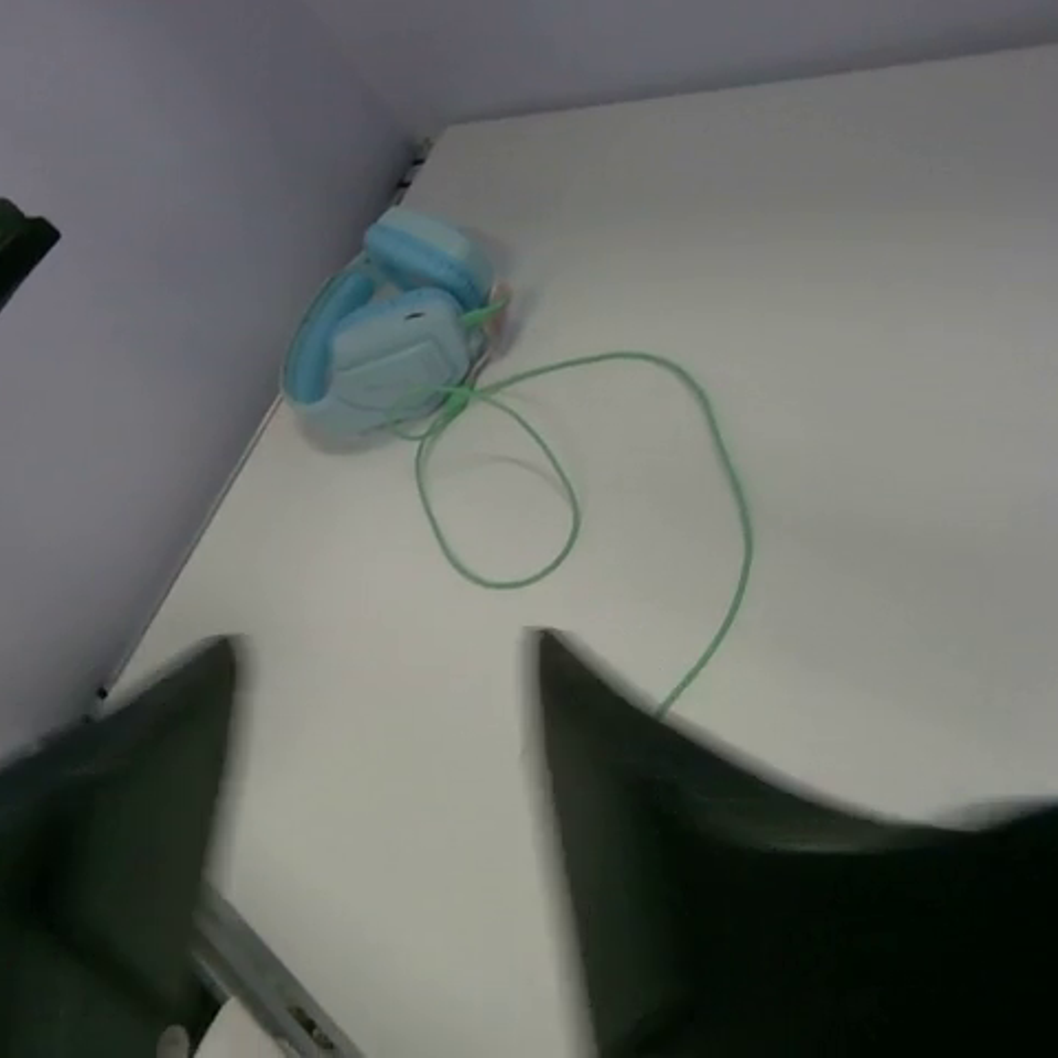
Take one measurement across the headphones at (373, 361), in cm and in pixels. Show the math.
Actual size ~ 20.1 cm
Opposite edges: (317, 432), (471, 239)
Size in the image = sqrt((471 - 317)**2 + (432 - 239)**2) = 247 px
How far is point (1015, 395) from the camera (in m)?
0.418
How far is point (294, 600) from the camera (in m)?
0.691
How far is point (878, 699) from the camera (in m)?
0.396
